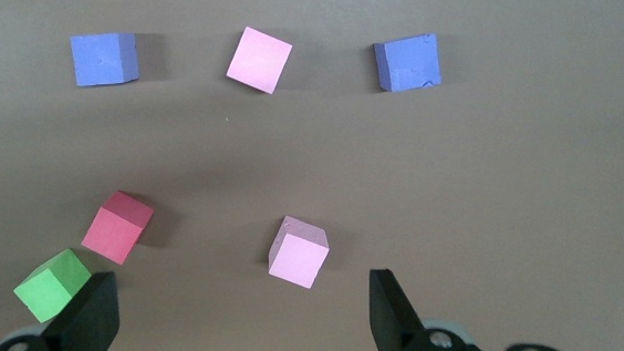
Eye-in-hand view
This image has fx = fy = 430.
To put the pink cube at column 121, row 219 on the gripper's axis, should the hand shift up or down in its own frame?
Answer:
Down.
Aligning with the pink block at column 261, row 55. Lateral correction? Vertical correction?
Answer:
0.002m to the right, then 0.094m up.
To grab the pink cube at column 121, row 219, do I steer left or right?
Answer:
Left.
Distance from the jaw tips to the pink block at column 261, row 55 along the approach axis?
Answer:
Around 0.351m.
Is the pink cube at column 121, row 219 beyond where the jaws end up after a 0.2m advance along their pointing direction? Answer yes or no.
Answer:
Yes.
